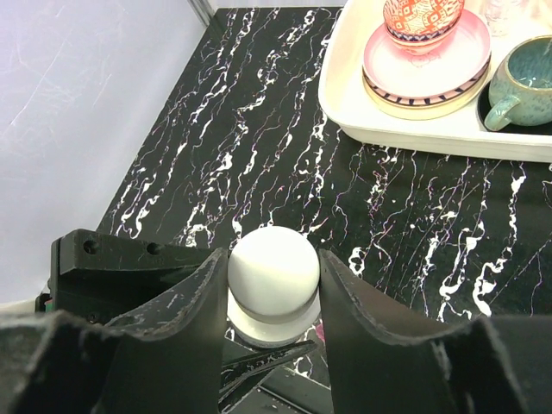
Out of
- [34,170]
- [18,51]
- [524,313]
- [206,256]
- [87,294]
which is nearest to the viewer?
[87,294]

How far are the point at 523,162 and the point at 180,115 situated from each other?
65.2cm

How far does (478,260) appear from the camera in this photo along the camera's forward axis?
45.5cm

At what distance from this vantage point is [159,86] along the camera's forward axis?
2.598ft

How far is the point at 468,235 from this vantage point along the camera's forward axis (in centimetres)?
47.0

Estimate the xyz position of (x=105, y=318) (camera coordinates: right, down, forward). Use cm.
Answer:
(-8.9, 5.5, 17.2)

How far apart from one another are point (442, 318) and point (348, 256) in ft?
0.494

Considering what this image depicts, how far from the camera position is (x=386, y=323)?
0.259ft

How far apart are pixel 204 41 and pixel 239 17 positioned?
0.102 m

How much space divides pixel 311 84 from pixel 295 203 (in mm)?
254

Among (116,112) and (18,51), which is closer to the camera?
(18,51)

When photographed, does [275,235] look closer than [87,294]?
Yes

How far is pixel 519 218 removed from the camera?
457mm

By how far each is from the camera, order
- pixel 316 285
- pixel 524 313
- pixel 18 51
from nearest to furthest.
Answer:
pixel 316 285
pixel 524 313
pixel 18 51

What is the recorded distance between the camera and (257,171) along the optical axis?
2.066 feet

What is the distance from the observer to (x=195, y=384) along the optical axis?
85 mm

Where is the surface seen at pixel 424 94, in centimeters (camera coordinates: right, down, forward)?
(23.6, -18.8, 54.4)

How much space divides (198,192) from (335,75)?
329 mm

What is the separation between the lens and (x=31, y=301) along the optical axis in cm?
16.2

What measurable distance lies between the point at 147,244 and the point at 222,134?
53.4 cm

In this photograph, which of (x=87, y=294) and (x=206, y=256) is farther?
(x=206, y=256)

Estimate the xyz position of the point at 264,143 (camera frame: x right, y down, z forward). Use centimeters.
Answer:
(-2.9, -12.8, 64.8)

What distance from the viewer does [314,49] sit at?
27.44 inches
